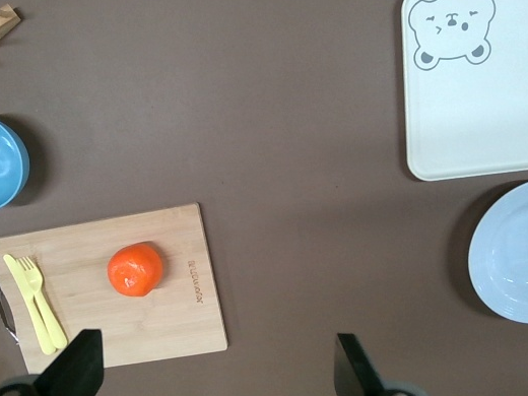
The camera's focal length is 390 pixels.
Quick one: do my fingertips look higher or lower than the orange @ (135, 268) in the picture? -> lower
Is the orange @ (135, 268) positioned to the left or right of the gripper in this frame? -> left
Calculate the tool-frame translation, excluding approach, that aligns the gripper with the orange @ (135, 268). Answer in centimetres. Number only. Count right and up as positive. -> -13.7, -5.4
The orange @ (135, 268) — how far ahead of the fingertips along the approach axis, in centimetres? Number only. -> 36.4
